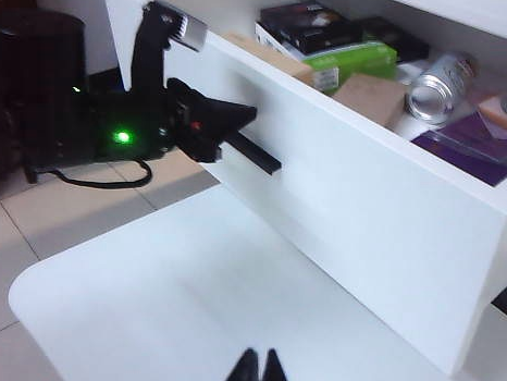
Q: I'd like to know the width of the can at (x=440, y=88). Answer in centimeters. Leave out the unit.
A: 6.1
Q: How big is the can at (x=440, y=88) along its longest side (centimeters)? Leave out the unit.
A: 11.4
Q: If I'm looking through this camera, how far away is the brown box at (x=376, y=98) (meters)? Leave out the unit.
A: 0.652
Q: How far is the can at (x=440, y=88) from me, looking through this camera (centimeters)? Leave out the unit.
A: 62.3
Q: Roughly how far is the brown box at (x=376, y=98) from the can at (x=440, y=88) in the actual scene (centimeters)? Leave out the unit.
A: 8.1
